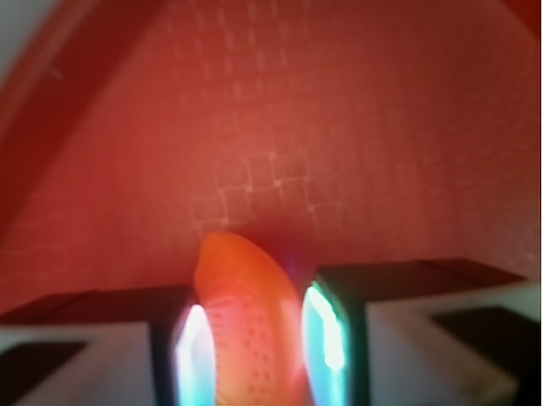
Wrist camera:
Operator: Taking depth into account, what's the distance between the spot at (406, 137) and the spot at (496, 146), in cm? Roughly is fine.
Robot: 3 cm
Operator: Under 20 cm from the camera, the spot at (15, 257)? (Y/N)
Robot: Y.
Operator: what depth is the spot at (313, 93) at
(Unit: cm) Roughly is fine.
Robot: The depth is 9 cm.
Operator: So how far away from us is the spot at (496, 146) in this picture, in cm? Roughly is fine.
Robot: 9 cm or so.
